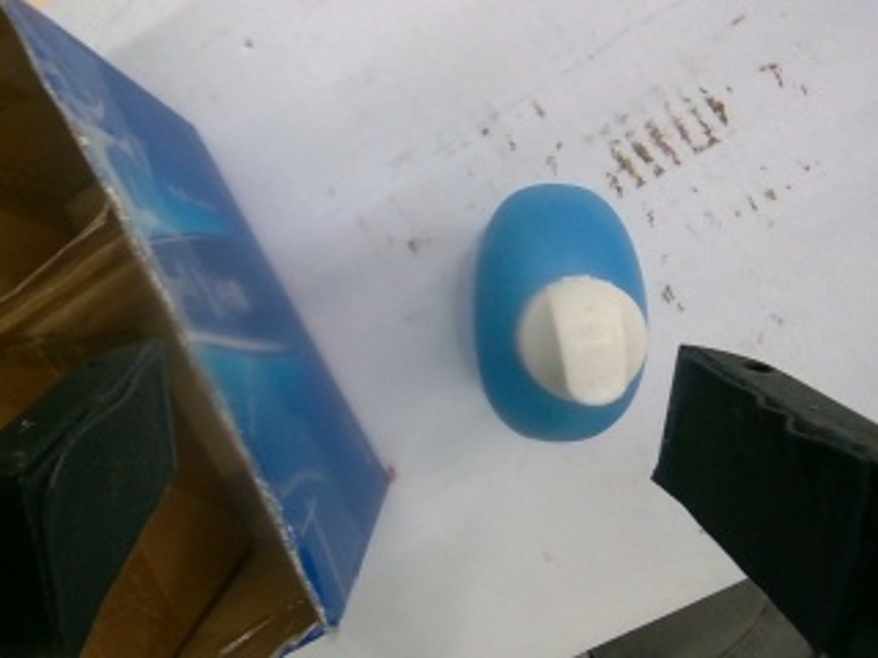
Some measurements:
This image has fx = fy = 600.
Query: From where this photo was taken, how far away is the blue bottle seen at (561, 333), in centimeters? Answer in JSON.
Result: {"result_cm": 15.2}
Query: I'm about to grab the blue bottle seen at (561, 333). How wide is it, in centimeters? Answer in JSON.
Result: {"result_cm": 4.9}
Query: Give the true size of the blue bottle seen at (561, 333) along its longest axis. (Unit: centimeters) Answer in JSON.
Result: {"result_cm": 8.2}
